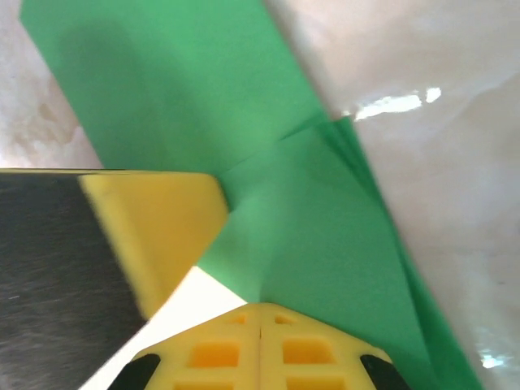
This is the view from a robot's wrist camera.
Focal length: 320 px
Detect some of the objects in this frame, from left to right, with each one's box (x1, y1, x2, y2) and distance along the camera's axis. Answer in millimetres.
- black and yellow box: [0, 170, 228, 390], 60 mm
- green paper: [23, 0, 481, 390], 90 mm

